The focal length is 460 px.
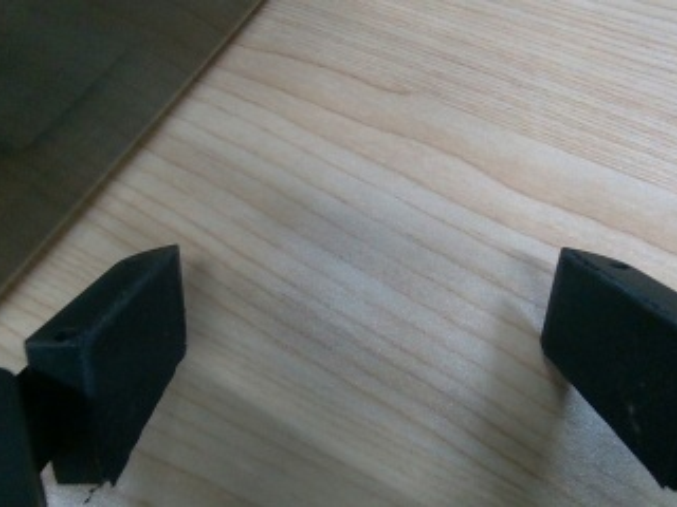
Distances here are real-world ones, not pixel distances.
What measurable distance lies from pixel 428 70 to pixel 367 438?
108 mm

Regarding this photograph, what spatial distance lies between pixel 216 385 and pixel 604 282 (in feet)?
0.247

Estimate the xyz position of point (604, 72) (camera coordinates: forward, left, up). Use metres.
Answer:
(0.144, -0.082, 0.056)

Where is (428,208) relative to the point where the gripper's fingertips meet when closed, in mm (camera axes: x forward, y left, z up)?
(6, -19, 18)

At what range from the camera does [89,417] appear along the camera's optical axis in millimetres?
60

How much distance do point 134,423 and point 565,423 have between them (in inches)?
3.25

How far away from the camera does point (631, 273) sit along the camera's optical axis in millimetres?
79

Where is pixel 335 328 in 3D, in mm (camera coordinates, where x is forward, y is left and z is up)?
(103, 1, -17)

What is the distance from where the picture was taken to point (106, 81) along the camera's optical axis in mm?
136

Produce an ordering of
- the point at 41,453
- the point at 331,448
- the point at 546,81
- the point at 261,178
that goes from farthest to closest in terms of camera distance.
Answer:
1. the point at 546,81
2. the point at 261,178
3. the point at 331,448
4. the point at 41,453

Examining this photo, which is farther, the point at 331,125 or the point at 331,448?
the point at 331,125

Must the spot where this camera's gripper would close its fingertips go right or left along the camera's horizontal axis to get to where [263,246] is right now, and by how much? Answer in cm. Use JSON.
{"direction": "left", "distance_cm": 2.2}

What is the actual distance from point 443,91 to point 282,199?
0.060m

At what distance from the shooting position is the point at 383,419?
94 millimetres

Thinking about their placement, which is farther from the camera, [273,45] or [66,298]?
[273,45]

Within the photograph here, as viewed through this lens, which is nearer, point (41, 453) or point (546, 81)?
point (41, 453)

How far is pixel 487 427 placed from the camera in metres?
0.094

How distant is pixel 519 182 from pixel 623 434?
0.226ft

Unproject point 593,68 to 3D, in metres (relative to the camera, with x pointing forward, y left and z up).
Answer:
(0.145, -0.079, 0.057)

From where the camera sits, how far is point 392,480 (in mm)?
89

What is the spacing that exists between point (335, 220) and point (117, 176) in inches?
2.35

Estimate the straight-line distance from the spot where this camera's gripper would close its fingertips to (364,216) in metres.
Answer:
0.017

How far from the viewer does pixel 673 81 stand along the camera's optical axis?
143mm

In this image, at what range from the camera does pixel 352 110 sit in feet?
0.438

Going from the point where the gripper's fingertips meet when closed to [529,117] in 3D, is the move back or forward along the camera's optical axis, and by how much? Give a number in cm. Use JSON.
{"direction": "forward", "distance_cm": 2.2}

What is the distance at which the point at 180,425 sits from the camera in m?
0.092

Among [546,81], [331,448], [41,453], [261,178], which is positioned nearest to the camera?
[41,453]
